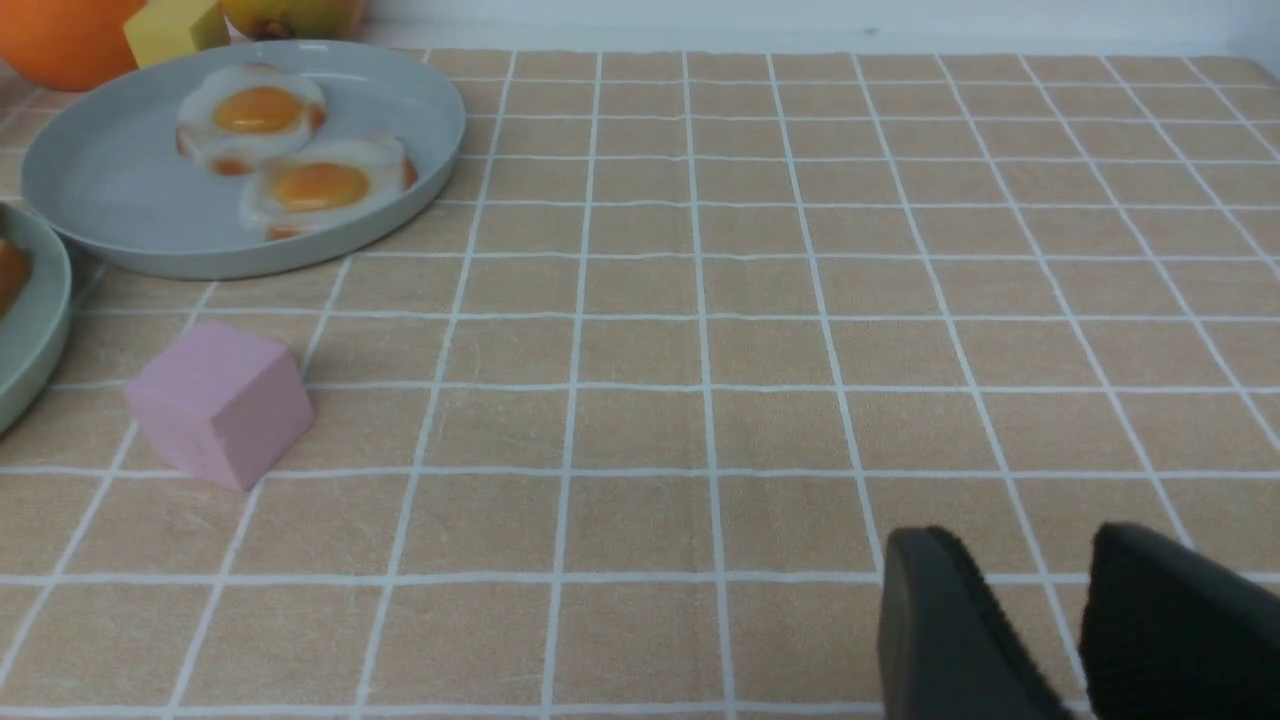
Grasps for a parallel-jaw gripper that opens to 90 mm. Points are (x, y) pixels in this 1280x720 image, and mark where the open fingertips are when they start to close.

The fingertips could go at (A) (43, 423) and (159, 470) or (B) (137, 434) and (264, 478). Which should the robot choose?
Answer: B

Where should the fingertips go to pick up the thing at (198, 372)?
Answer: [[140, 476], [313, 376]]

